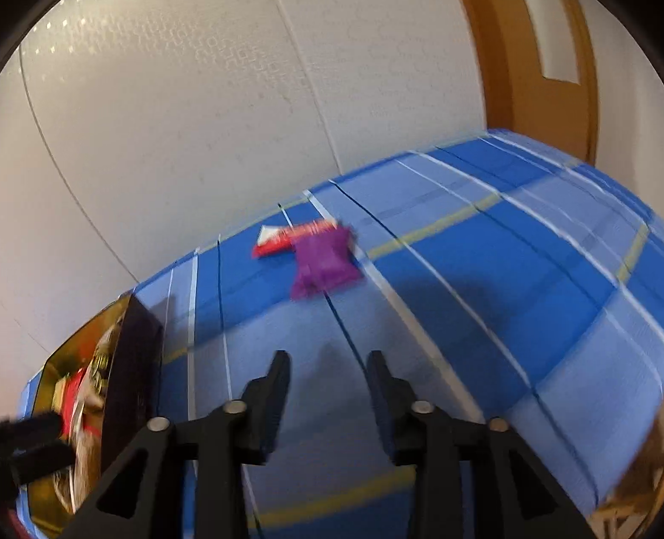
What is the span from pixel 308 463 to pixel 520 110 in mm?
748

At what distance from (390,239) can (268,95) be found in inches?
10.40

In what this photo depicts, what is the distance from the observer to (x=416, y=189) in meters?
0.28

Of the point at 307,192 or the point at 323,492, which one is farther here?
the point at 307,192

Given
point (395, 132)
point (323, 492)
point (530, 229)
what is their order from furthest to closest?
point (395, 132), point (530, 229), point (323, 492)

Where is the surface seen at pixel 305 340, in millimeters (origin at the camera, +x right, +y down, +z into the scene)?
(-18, 49, 175)

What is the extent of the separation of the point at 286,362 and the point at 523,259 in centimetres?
18.7

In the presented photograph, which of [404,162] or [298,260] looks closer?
[298,260]

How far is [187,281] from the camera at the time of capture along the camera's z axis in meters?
0.28

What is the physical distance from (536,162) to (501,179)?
0.10m

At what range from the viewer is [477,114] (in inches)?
16.06

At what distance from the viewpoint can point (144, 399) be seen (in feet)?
0.51

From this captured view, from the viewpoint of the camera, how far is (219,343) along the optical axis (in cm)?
19.5

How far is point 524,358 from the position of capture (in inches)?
4.57

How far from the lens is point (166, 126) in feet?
0.86

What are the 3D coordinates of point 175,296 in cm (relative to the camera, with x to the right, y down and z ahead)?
(-18.4, 2.9, 26.7)

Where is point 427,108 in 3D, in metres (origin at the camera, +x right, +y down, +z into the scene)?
(0.168, -0.288, 0.375)

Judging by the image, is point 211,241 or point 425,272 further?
point 211,241

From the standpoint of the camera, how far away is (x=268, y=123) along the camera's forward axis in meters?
0.32

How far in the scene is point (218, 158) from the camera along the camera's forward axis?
0.32 meters

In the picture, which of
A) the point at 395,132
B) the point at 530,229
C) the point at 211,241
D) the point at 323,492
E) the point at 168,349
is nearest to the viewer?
the point at 323,492

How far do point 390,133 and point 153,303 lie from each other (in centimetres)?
43.5

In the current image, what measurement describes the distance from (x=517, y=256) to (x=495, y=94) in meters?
0.48
